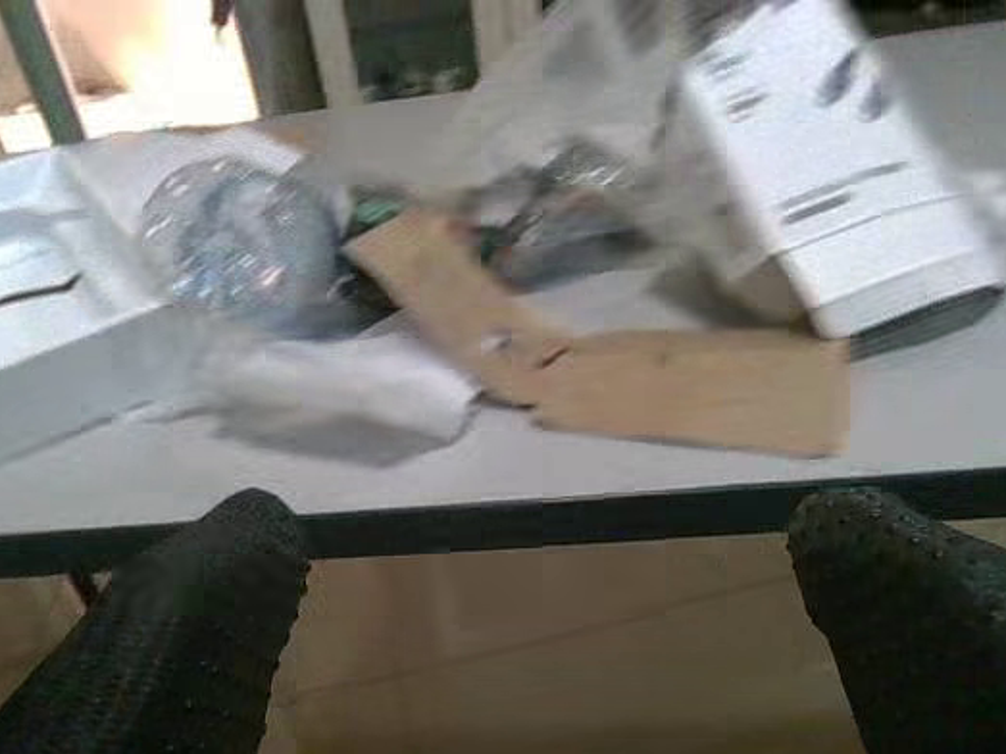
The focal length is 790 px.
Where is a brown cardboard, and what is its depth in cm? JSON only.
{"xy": [633, 366], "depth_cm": 24.1}
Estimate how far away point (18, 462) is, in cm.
25.3
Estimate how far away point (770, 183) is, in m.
0.241
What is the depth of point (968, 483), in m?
0.196
